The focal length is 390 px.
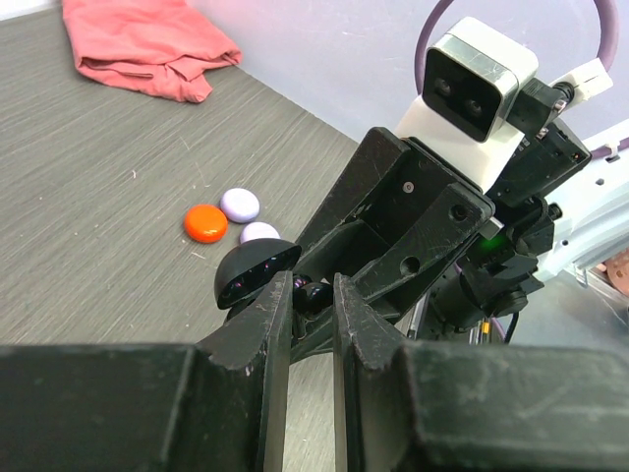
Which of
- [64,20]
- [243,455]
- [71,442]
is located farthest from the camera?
[64,20]

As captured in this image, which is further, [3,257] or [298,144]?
[298,144]

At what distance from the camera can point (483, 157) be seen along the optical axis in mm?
187

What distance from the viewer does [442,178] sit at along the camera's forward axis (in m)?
0.19

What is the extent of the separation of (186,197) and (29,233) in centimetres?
16.5

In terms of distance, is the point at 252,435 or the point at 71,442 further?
the point at 252,435

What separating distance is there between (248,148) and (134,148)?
0.515 feet

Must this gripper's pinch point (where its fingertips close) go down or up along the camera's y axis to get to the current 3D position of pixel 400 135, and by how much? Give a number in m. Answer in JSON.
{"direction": "up", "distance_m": 0.073}

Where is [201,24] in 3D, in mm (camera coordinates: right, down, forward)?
(-202, -383, 685)

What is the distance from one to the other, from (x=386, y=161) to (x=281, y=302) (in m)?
0.11

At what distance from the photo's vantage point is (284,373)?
0.330ft

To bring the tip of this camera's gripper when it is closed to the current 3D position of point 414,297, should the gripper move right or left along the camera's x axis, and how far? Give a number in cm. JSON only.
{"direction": "right", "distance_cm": 5.4}

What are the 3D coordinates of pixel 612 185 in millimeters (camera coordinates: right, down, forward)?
(222, -39, 283)

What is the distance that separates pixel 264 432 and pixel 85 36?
2.135 ft

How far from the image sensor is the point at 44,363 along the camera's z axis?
0.110 feet

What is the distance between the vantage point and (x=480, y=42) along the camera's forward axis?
0.16m

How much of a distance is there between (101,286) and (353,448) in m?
0.38

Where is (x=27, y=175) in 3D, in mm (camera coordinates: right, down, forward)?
(-314, -68, 415)

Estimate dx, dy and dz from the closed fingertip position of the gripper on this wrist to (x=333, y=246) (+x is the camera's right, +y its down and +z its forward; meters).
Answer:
(0.012, -0.012, 0.052)

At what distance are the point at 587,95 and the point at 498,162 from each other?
0.143 feet

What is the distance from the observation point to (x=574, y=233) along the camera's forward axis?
14.29 inches

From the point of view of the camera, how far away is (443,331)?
49.1 centimetres

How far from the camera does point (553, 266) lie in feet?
1.26

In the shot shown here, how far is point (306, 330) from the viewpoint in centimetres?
17.1

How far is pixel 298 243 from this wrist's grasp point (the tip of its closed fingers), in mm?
44

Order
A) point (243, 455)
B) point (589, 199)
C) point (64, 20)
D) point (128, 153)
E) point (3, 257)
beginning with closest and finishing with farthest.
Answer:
1. point (243, 455)
2. point (589, 199)
3. point (3, 257)
4. point (128, 153)
5. point (64, 20)

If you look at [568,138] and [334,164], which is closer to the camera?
[568,138]
